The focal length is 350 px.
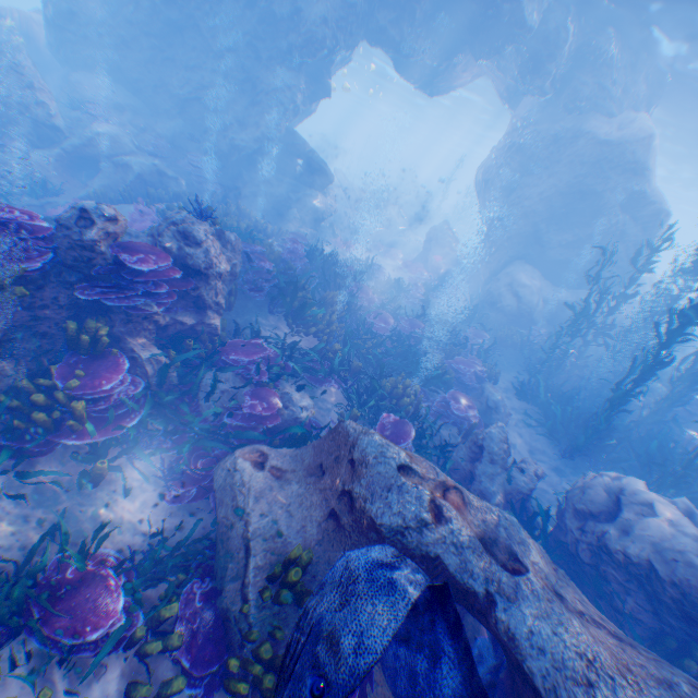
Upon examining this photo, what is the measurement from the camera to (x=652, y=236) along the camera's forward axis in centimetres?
1574

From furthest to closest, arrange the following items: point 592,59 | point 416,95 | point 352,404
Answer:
1. point 416,95
2. point 592,59
3. point 352,404

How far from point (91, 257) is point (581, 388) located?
50.0 ft

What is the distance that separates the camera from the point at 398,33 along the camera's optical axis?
14961 mm

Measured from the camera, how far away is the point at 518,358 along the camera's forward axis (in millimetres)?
15297

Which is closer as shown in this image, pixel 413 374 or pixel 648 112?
pixel 413 374

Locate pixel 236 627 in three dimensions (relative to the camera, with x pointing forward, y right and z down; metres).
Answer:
(4.18, -1.35, 3.34)

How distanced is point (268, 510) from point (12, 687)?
2.82 m

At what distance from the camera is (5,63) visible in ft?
41.4

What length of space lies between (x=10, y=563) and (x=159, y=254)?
15.1ft

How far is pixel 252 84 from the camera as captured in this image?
16.3 metres

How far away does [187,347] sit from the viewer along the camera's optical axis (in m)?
7.02

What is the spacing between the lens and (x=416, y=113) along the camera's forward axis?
4859cm

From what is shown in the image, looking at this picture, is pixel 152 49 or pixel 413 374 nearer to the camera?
pixel 413 374

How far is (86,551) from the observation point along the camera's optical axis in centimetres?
412

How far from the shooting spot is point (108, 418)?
5.58 metres

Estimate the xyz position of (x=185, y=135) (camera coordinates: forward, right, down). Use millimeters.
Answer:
(16875, -7884, -10310)

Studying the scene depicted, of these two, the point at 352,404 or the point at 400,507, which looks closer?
the point at 400,507

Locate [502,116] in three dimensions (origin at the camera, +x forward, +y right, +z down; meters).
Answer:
(33.59, 14.75, -22.41)

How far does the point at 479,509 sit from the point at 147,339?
631cm

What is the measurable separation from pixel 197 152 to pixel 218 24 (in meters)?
5.22

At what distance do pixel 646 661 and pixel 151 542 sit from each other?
6209 millimetres

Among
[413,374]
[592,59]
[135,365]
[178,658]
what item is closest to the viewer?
[178,658]
